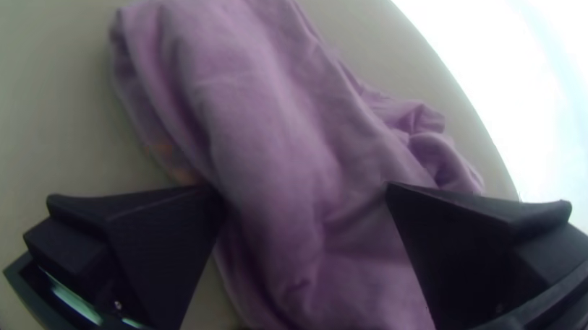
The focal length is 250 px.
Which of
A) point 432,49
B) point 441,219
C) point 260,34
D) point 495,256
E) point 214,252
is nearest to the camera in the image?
point 495,256

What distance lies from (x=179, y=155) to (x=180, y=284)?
0.048 m

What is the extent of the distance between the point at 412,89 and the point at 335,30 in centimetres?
7.4

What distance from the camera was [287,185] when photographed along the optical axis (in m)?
0.083

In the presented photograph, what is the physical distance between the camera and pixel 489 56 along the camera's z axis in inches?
10.90

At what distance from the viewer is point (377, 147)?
0.340 feet

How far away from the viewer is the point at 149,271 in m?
0.053

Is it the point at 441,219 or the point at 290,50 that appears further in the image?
the point at 290,50

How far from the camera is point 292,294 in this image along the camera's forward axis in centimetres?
8.4

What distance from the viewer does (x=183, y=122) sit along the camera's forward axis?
0.082 meters

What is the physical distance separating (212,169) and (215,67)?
0.120 ft

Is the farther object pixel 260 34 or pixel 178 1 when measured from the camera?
pixel 260 34

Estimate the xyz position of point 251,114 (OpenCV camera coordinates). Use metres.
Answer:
(-0.015, -0.017, 0.082)

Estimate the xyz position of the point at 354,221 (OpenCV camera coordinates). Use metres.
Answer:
(0.024, 0.023, 0.098)

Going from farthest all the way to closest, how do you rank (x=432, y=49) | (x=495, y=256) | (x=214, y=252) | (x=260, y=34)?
(x=432, y=49)
(x=260, y=34)
(x=214, y=252)
(x=495, y=256)

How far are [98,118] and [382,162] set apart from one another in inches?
5.13

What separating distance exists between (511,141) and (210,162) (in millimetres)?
360

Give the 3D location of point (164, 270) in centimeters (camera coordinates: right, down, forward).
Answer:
(-3.7, 3.1, 5.9)

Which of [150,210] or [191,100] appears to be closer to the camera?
[150,210]

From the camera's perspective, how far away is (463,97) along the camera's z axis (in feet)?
0.657

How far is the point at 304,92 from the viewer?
111 millimetres

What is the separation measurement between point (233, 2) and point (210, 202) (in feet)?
0.323

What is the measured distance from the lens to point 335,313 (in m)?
0.084
